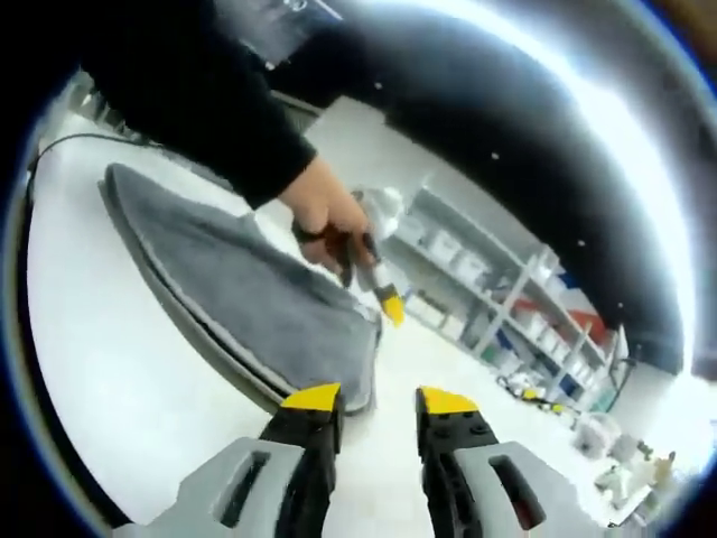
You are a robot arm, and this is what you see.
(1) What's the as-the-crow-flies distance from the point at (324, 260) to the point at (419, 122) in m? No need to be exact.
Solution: 3.3 m
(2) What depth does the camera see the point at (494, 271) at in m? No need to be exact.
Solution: 3.2 m
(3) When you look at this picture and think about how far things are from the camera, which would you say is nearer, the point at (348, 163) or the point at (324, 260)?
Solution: the point at (324, 260)
